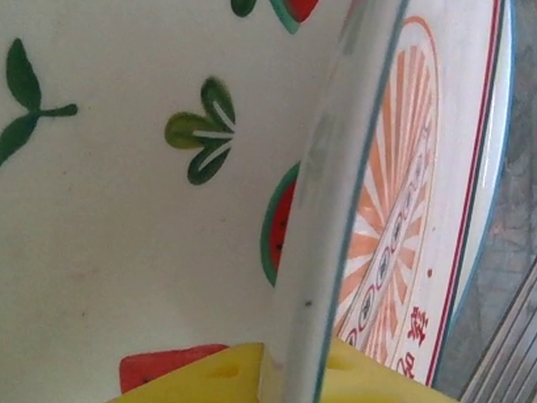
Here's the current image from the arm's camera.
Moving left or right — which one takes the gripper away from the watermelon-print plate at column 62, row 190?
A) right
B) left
A) right

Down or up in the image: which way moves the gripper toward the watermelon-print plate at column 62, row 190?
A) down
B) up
B) up

